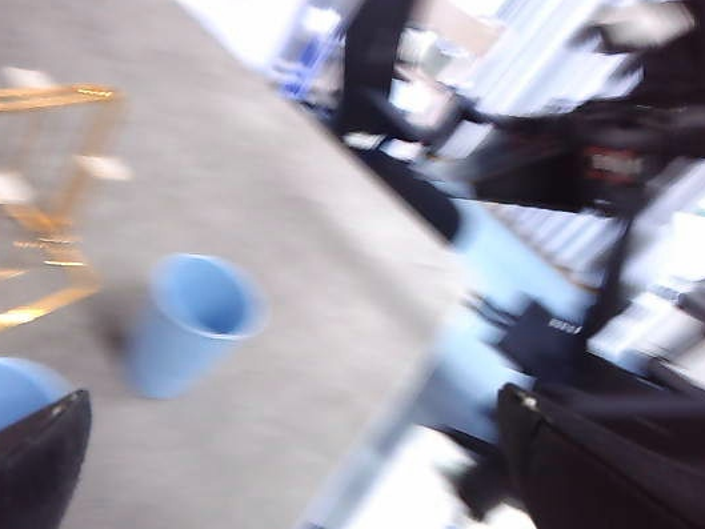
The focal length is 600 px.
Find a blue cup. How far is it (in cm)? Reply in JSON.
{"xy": [203, 307], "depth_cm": 49.8}
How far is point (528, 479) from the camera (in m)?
0.12
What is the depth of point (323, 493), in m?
0.53
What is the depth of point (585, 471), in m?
0.10
